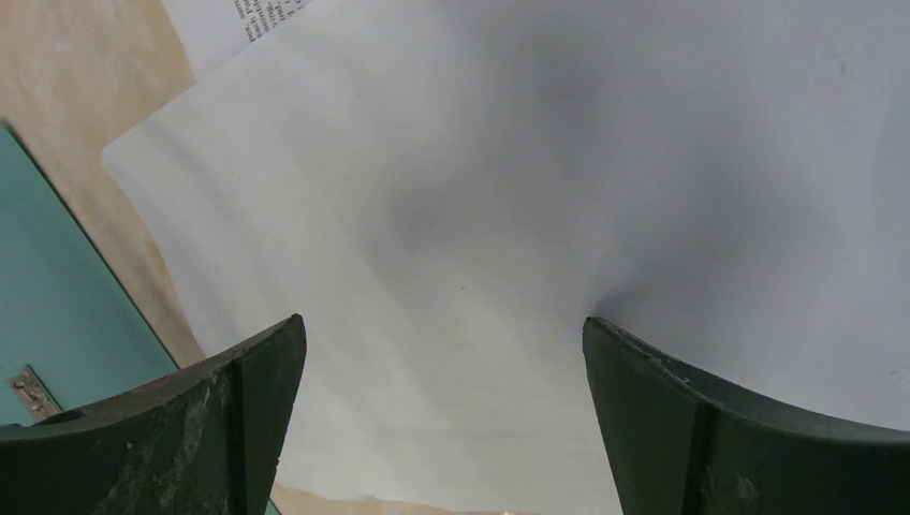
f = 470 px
gap fingertips the files at [516, 215] (centimetres) = 4
